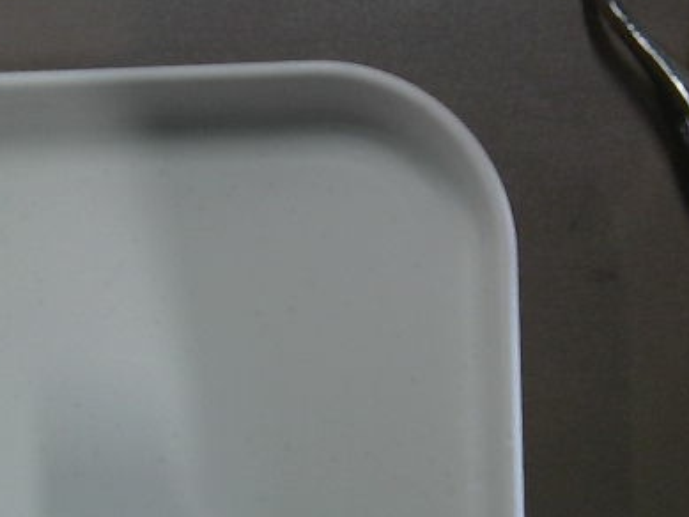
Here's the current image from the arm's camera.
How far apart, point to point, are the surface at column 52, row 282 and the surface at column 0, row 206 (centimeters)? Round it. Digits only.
2
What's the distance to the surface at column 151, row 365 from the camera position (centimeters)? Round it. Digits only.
16
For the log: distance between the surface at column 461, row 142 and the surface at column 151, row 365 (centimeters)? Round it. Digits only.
7
